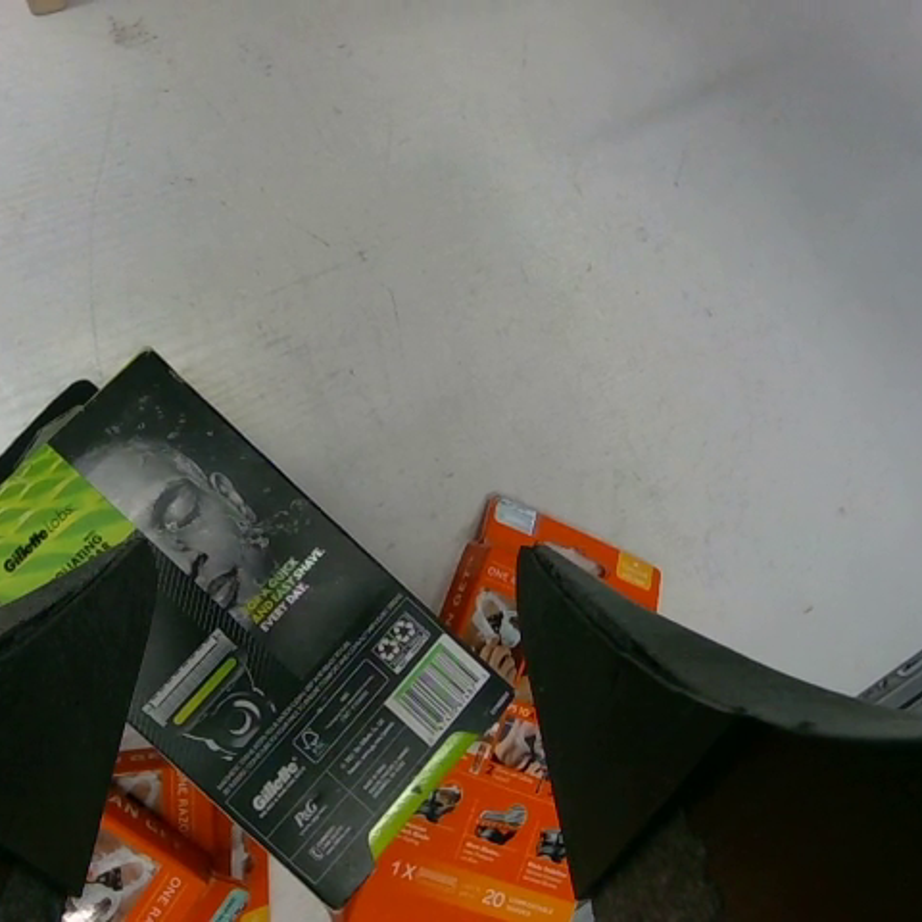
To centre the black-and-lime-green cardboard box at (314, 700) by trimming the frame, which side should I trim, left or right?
right
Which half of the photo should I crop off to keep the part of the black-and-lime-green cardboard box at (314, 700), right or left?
right
